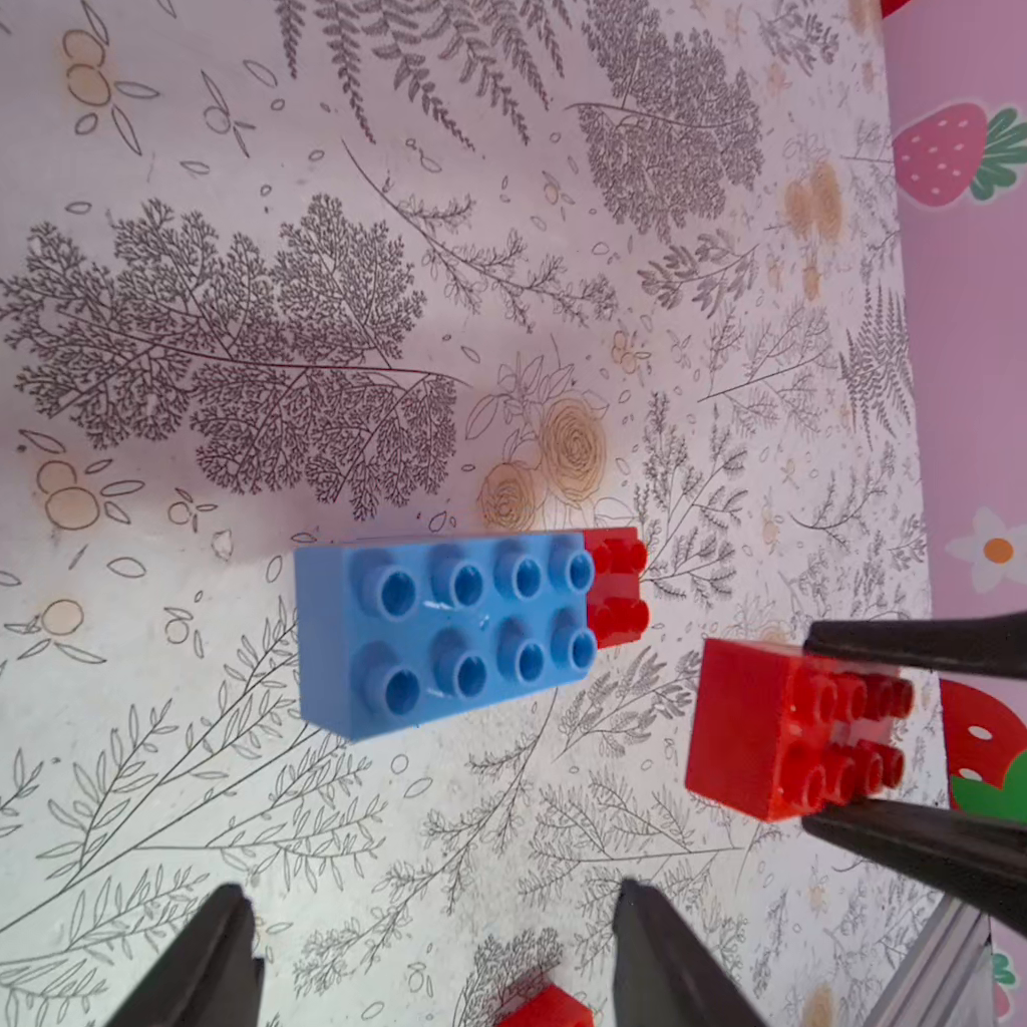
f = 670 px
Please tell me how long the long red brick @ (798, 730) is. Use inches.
2.0 in
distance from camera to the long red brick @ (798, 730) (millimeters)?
143 mm
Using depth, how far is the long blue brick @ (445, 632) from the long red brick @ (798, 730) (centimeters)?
7.9 cm
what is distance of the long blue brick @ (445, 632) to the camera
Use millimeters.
129 mm
